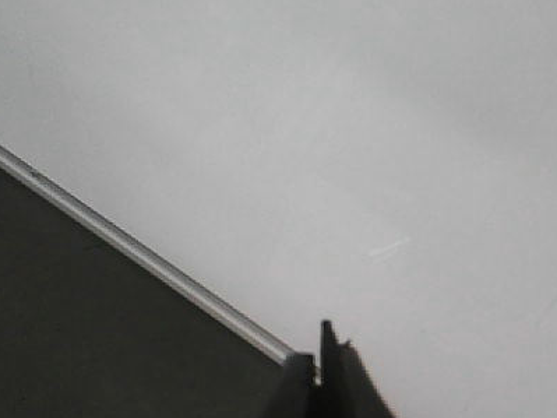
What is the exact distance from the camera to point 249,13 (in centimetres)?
40.5

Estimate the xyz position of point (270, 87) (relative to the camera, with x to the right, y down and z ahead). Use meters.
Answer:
(-0.005, -0.073, 0.417)

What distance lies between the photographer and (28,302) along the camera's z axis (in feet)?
4.005

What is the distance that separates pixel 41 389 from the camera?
1.159 meters

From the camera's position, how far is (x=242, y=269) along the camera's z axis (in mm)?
479

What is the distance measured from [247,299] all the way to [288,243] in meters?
0.059

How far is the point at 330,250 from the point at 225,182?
8.3 centimetres

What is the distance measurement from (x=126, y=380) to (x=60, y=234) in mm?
297

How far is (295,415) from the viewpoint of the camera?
0.090 meters

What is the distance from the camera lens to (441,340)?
1.406ft

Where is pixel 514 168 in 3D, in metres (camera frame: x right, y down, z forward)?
(0.128, -0.022, 0.367)

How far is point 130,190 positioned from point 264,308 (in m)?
0.128

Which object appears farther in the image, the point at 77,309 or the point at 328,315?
the point at 77,309

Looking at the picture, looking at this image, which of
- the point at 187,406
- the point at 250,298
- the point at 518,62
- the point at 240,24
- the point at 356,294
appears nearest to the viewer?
the point at 518,62

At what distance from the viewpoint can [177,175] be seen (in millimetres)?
475

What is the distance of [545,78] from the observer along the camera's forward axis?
0.343 meters

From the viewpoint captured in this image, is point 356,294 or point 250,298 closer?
point 356,294

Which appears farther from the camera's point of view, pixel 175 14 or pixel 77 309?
pixel 77 309

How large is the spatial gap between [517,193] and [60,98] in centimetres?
31.8

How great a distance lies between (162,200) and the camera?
490 millimetres

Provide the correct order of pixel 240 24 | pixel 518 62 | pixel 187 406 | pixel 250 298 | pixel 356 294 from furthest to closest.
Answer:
pixel 187 406
pixel 250 298
pixel 356 294
pixel 240 24
pixel 518 62

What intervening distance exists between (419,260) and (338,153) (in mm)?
82

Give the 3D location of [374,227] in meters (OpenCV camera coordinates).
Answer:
(0.059, 0.011, 0.421)
